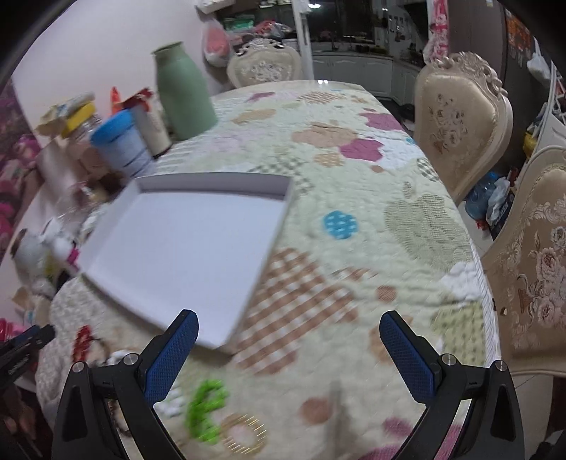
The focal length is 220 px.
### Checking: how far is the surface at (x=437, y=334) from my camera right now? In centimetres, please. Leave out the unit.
15.9

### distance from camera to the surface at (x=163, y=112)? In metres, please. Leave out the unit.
0.424

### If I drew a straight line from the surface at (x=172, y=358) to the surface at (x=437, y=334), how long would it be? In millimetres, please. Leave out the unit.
213

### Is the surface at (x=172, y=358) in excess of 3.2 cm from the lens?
yep

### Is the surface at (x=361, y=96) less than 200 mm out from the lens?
nope

